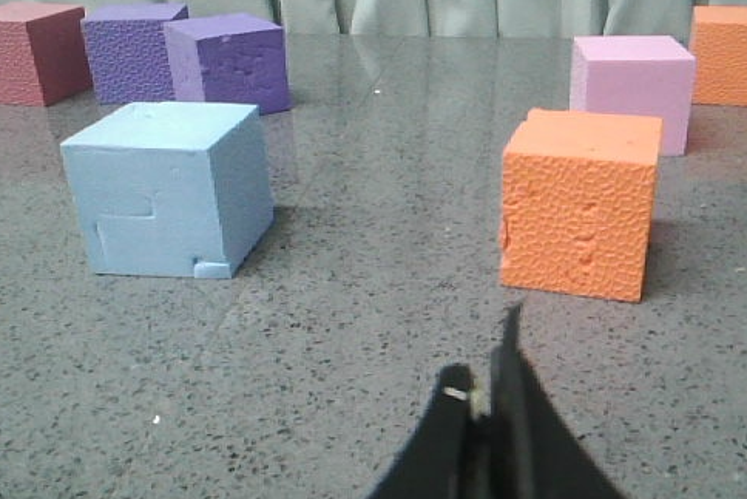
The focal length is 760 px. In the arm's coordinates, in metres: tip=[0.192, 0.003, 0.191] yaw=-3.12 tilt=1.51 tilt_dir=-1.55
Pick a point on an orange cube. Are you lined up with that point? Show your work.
Orange cube: at (581, 206)
Going straight down, the gripper lands: below the image
Error right in the image ≈ 0.037 m
Error up in the image ≈ 0.178 m
Image right, in the arm's axes = (cos(yaw), sin(yaw)) = (cos(-3.12), sin(-3.12)) = (-1.000, -0.022)
Image up, in the arm's axes = (-sin(yaw), cos(yaw)) = (0.022, -1.000)
Move = error right × image right + error up × image up = 0.037 × (-1.000, -0.022) + 0.178 × (0.022, -1.000) = (-0.033, -0.179) m
Goal = tip + move = (0.192, 0.003) + (-0.033, -0.179) = (0.159, -0.176) m
Distance to move = √((-0.033)² + (-0.179)²) = 0.182 m
Lined up (within 0.02 m)? 0.182 ≥ 0.02, so no
